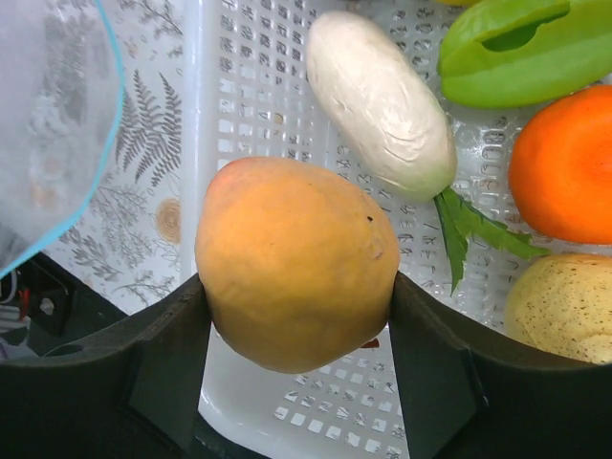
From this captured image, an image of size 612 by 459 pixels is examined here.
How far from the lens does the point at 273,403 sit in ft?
0.69

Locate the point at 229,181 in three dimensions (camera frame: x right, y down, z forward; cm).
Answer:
(-2.7, -1.8, 13.0)

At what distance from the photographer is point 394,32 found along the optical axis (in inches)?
9.61

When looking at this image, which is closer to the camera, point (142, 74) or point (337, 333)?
point (337, 333)

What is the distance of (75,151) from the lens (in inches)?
15.00

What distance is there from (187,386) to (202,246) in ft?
0.14

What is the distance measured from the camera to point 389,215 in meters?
0.26

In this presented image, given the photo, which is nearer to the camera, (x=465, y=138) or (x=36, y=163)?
(x=465, y=138)

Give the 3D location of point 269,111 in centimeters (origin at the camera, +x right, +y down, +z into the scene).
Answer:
(-2.2, -7.3, 22.3)

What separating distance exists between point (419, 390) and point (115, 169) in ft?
1.16

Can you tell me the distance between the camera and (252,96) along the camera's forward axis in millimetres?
212

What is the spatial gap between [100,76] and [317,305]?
359 mm

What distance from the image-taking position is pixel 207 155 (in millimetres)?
193

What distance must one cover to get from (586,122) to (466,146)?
0.07 m

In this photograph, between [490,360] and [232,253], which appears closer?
[490,360]

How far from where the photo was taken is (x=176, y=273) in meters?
0.34

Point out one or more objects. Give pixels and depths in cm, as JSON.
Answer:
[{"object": "peach", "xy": [297, 263], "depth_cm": 11.0}, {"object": "orange ball", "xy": [564, 163], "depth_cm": 16.4}]

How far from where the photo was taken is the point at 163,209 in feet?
1.12
